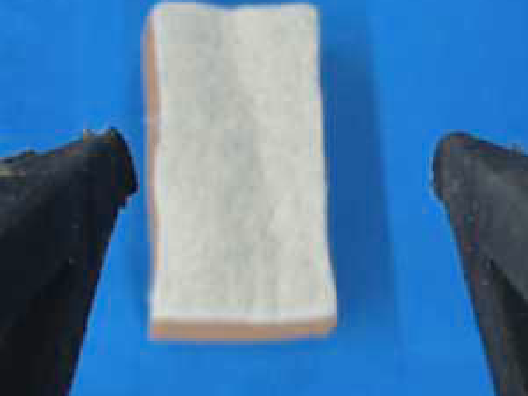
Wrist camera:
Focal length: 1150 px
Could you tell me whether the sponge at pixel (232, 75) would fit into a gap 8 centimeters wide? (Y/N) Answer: Y.
